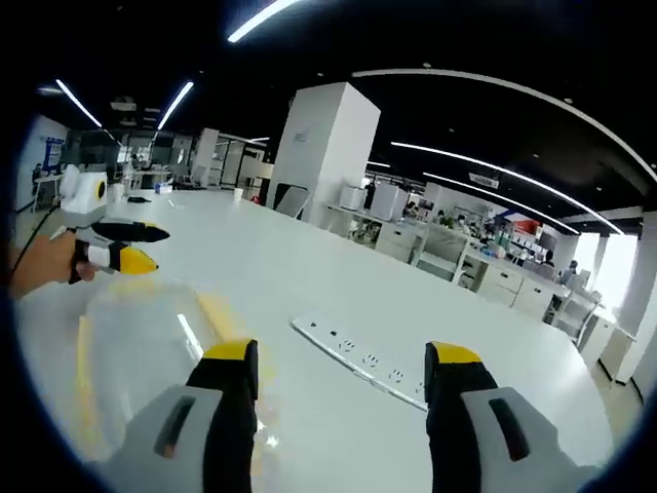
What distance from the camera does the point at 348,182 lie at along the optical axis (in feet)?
10.589

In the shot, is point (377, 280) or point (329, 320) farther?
point (377, 280)

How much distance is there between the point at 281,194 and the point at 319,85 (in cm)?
184.6

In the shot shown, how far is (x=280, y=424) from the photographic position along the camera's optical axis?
0.150m

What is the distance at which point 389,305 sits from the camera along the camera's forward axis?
0.452 metres

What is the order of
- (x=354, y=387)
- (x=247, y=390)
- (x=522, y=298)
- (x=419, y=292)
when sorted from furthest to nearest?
(x=522, y=298) > (x=419, y=292) > (x=354, y=387) > (x=247, y=390)

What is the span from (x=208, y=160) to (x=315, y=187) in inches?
223.11

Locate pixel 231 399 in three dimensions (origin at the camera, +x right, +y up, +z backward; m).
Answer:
(-0.037, -0.050, -0.054)

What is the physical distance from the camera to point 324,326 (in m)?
0.324

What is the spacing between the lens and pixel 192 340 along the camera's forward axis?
0.210m

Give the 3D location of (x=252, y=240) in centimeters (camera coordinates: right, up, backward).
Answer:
(-27.9, 3.2, -63.6)

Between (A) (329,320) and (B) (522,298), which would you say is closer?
(A) (329,320)

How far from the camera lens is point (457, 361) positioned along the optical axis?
0.080 m

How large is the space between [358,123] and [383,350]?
337.5cm

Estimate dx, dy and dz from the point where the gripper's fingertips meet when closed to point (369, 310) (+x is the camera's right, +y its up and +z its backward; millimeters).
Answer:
(43, -62, -286)

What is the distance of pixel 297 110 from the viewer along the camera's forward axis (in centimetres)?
285.0

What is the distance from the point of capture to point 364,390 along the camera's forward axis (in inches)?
8.60

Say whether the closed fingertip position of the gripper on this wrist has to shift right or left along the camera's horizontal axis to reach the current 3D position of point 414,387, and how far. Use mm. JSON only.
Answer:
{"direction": "right", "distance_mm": 84}

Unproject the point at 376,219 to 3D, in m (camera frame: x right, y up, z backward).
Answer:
(0.379, 0.346, -2.315)

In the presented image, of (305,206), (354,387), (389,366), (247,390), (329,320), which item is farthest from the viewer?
(305,206)

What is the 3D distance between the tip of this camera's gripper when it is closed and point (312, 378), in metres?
0.141

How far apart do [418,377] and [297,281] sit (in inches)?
12.15

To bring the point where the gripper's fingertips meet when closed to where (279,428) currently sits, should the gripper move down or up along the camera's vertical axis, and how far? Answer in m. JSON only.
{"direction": "down", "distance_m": 0.111}

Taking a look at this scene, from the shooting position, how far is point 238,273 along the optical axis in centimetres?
41.8

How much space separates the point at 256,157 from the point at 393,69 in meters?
5.520

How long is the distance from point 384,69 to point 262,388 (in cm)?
323.1
